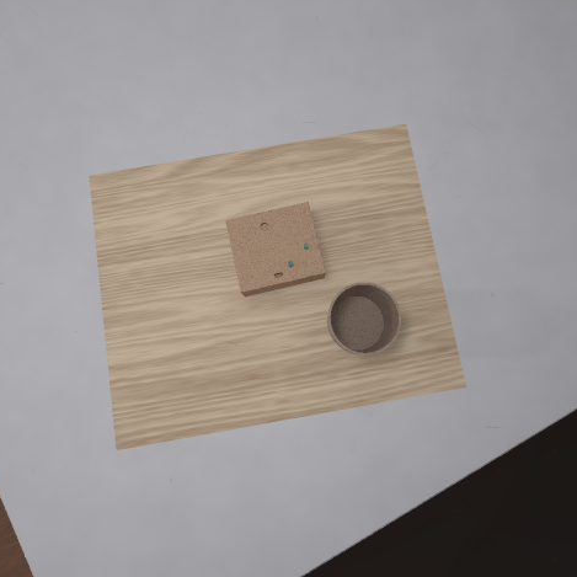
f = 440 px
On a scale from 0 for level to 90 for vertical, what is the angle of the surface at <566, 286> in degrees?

roughly 0°

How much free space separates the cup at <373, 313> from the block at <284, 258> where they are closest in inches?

roughly 1.0 inches

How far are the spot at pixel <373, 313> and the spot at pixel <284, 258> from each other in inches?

roughly 4.2 inches

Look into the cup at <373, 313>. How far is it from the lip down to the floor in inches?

roughly 2.3 inches

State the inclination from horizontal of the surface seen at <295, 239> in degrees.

roughly 0°

